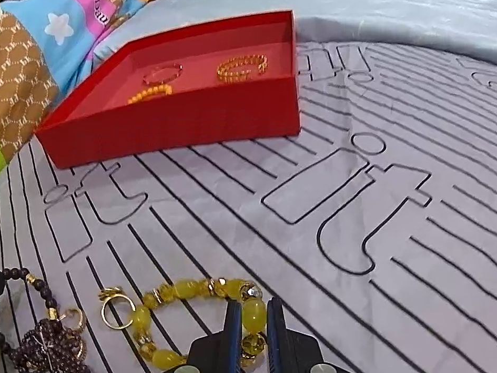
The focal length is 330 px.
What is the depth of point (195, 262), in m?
0.18
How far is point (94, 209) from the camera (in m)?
0.23
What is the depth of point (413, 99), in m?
0.25
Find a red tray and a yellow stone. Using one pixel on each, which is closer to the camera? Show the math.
Red tray: at (94, 124), depth ≈ 23.8 cm
Yellow stone: at (254, 314), depth ≈ 14.9 cm
Comparison: 14.9 < 23.8
Closer to the camera: yellow stone
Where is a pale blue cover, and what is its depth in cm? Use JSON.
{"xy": [374, 0], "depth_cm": 41.2}
